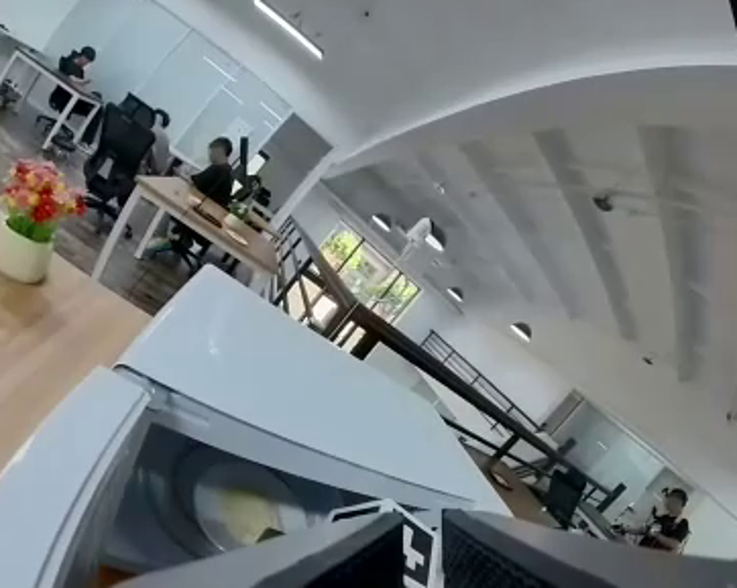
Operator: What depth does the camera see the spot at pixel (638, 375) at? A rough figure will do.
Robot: 443 centimeters
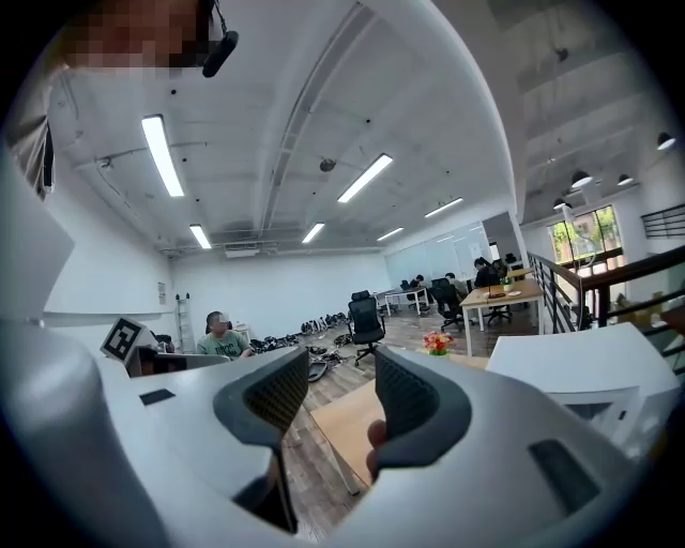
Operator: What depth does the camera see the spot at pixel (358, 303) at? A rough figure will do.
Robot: 297 centimeters
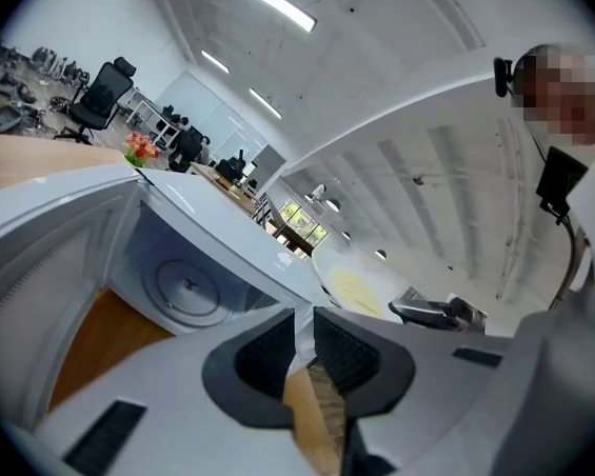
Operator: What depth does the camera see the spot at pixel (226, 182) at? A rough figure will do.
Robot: 218 centimeters
